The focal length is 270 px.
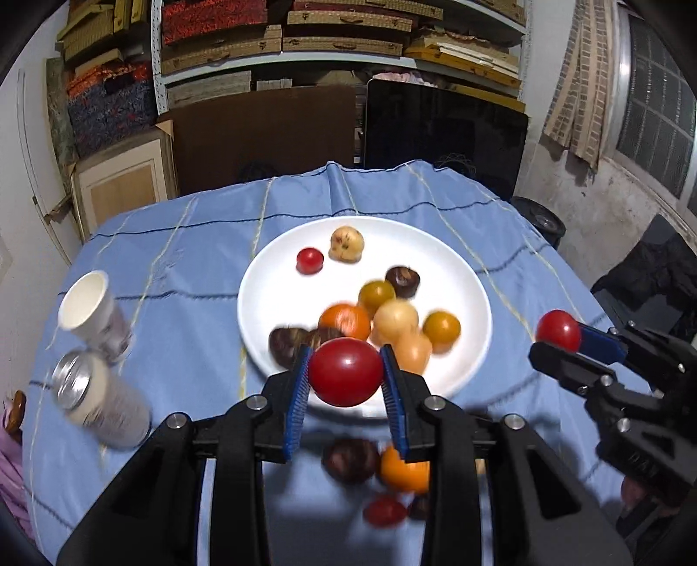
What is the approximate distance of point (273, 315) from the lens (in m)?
0.260

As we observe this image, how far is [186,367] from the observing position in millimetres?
222

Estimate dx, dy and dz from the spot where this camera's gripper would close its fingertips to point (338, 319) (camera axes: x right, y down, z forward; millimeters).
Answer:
(-5, -8, 89)

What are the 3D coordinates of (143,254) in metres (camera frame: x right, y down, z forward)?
(-0.319, -0.051, 0.334)

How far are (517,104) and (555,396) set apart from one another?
157.2 centimetres

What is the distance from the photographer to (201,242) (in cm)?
35.8

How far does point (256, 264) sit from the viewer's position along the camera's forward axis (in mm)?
277

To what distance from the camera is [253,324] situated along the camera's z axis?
23.2 cm

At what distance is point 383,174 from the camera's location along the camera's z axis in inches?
20.64

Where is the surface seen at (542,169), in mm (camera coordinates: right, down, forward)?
(1170, -694, 1147)

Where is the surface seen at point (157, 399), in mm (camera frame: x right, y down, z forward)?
(-178, 108, 193)

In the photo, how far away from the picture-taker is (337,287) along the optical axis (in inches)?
11.81

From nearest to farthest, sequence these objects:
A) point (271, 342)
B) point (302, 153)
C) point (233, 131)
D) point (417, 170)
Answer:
point (271, 342)
point (417, 170)
point (233, 131)
point (302, 153)

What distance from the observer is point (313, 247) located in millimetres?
329

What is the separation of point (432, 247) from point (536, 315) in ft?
0.525

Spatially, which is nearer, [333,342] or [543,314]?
[333,342]

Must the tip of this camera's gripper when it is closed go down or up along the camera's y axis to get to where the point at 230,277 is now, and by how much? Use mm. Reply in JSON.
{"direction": "up", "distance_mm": 47}

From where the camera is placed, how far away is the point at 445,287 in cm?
30.0

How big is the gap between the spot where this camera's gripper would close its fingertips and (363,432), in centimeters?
10.7

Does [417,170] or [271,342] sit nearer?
[271,342]

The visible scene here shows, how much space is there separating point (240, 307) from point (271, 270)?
0.225ft

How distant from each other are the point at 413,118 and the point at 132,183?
1301 mm

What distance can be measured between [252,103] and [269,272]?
101.6cm

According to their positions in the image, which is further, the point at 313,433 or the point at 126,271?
the point at 126,271

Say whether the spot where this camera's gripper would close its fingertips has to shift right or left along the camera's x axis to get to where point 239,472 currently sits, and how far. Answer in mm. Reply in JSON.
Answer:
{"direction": "left", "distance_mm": 24}

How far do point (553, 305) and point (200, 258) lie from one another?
499 mm

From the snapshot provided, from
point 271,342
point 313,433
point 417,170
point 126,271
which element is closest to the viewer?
point 313,433
